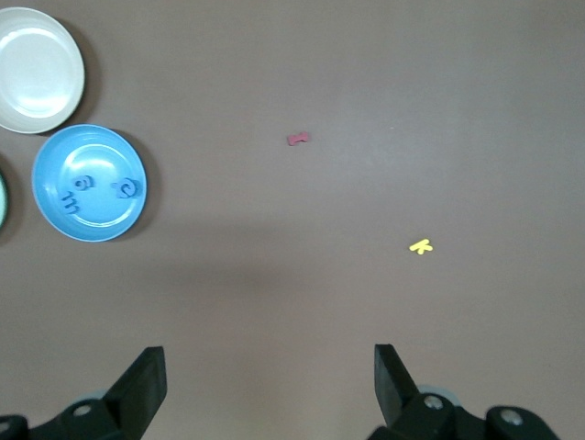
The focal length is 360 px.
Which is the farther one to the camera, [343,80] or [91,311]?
[91,311]

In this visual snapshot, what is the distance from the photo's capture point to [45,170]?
1.971 ft

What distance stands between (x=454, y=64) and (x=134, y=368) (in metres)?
0.616

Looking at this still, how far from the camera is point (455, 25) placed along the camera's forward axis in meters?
0.555

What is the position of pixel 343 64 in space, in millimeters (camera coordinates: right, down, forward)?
(82, -251, 571)

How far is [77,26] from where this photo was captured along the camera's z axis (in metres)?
0.588

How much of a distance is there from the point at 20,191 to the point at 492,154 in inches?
32.11

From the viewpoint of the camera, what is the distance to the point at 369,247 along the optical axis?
60.6 cm

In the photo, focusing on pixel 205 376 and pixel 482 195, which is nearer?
pixel 482 195

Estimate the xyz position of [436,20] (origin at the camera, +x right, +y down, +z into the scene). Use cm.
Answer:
(22.8, -31.5, 55.6)

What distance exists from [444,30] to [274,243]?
0.439 metres

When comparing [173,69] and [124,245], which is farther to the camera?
[124,245]

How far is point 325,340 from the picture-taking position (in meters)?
0.631

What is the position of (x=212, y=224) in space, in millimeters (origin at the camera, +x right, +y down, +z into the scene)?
(-139, 8, 616)

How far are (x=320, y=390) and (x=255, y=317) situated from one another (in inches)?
7.14

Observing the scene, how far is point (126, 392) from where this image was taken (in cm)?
11.4

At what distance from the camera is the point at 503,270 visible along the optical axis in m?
0.598

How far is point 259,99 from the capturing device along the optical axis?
1.921 feet

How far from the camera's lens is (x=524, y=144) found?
1.872ft

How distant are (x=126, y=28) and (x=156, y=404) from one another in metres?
0.632

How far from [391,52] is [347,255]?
0.338m
